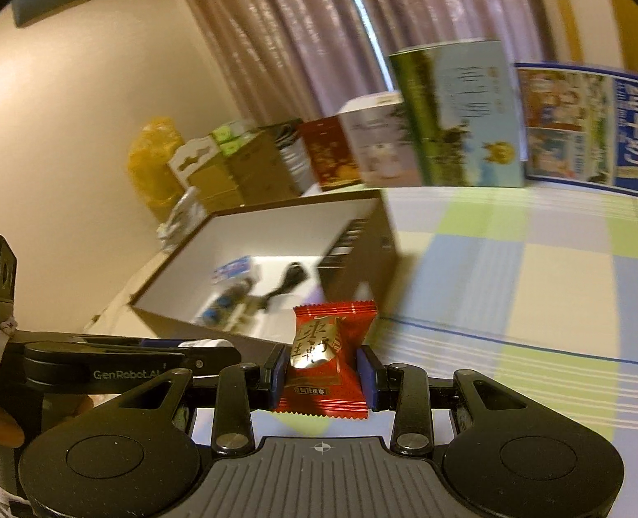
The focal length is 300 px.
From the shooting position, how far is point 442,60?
1.269ft

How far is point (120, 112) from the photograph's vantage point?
1.299m

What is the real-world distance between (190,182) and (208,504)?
1399mm

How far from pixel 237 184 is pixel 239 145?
0.338 metres

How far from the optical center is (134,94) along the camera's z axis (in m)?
1.331

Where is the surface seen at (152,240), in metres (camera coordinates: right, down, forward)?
(-0.961, -0.120, 1.603)

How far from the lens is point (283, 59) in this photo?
139.6cm

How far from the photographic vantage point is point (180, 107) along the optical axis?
5.167 feet

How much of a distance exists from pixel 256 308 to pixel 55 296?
1.445m

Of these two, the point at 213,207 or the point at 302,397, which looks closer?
the point at 302,397

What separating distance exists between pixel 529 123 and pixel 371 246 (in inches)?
15.20

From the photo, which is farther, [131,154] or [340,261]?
[131,154]

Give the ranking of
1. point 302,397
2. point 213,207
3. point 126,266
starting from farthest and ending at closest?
point 126,266, point 213,207, point 302,397

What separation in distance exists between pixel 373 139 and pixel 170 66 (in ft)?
5.386

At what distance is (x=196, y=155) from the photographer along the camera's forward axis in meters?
1.460

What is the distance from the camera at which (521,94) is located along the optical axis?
38.3 centimetres

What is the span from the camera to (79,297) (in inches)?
50.19

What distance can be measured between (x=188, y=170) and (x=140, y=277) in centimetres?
63.8

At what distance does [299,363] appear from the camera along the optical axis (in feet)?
0.412

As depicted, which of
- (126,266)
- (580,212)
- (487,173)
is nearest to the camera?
(580,212)

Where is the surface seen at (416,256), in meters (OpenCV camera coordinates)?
(0.144, -0.005, 0.442)

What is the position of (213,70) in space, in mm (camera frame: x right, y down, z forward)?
(-682, -1240, 1667)
